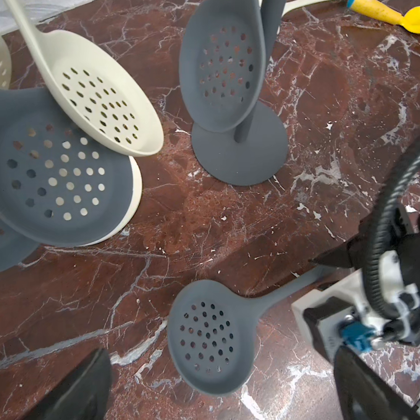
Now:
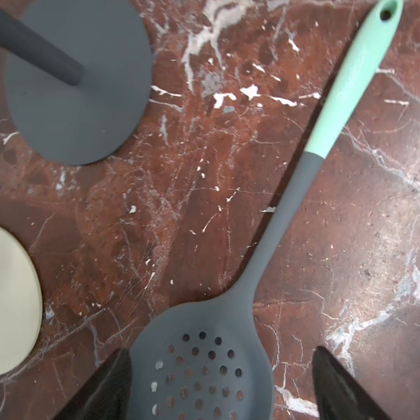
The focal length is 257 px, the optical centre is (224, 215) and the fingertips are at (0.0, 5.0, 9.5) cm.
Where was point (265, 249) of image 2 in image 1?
[281, 292]
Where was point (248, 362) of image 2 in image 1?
[239, 348]
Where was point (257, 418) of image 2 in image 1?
[233, 381]
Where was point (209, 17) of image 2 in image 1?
[316, 172]
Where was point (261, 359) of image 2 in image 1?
[249, 351]
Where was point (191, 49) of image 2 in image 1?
[301, 176]
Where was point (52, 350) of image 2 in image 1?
[107, 255]
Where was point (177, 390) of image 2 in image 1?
[196, 328]
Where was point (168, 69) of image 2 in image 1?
[286, 175]
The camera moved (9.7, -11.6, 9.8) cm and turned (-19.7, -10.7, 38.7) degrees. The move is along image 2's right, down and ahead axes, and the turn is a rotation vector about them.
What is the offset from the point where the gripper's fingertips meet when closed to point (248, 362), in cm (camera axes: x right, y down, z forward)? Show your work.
Match in image 1: (239, 348)
Lens distortion: small
Corrected for the turn = (239, 348) rotated by (19.7, 10.7, -38.7) degrees = (331, 208)
Shift in y = 208 - 362 = -154 px
Pixels from centre = 208 - 215 = -7 px
Depth = (focal length * move down - pixels from centre * move ahead) / shift = (257 * (-11.6) - (-7) * 9.8) / (-154) = (-2981.2 - (-68.6)) / (-154) = -2912.6 / (-154) = 18.9 cm
Right of the camera ≈ 1.8 cm
Down from the camera ≈ 10.1 cm
Offset = (right, down, depth) - fingertips = (1.8, 10.1, 18.9) - (0.0, 5.0, 9.5) = (1.8, 5.1, 9.4) cm
Is that point where the fingertips would close? no
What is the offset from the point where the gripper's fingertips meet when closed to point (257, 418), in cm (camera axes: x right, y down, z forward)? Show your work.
Match in image 1: (233, 381)
Lens distortion: small
Corrected for the turn = (233, 381) rotated by (19.7, 10.7, -38.7) degrees = (343, 234)
Shift in y = 234 - 418 = -184 px
Pixels from centre = 234 - 215 = 19 px
Depth = (focal length * move down - pixels from centre * move ahead) / shift = (257 * (-11.6) - 19 * 9.8) / (-184) = (-2981.2 - 186.2) / (-184) = -3167.4 / (-184) = 17.2 cm
Right of the camera ≈ 2.2 cm
Down from the camera ≈ 12.7 cm
Offset = (right, down, depth) - fingertips = (2.2, 12.7, 17.2) - (0.0, 5.0, 9.5) = (2.2, 7.7, 7.7) cm
Is that point where the fingertips would close? no
